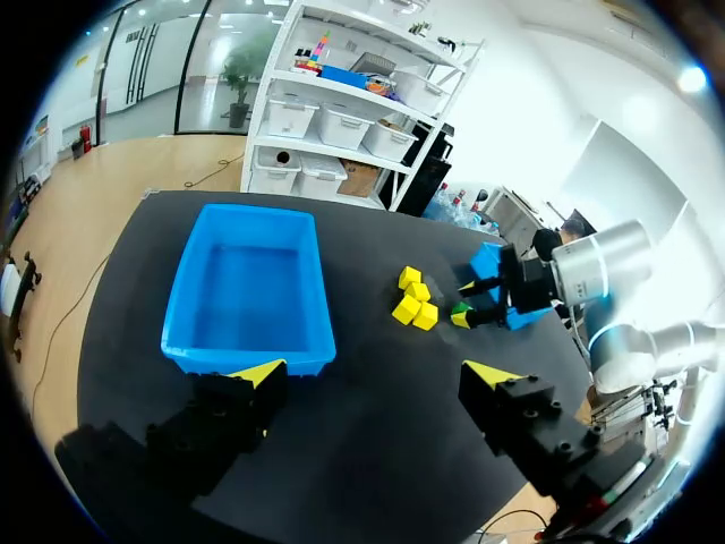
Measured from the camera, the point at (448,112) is one hundred twenty-five centimetres away.
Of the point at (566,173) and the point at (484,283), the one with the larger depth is the point at (566,173).
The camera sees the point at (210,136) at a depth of one hundred ninety-four centimetres.
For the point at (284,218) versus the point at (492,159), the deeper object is the point at (492,159).
